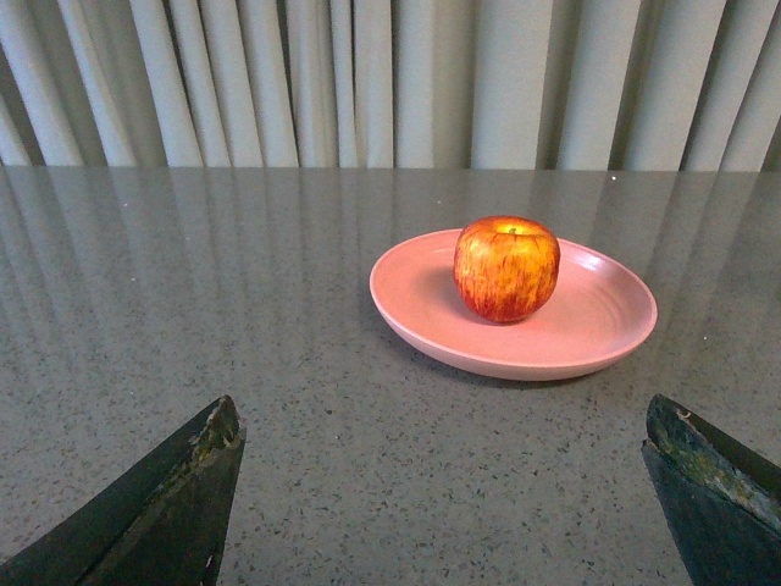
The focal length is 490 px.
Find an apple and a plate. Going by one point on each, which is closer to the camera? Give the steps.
Apple: pixel (508, 255), depth ~ 30.2 cm
Plate: pixel (598, 316), depth ~ 34.4 cm
Comparison: 30.2 < 34.4
Closer to the camera: apple
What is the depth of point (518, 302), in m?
0.31
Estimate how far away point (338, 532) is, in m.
0.21
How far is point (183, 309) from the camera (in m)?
0.36
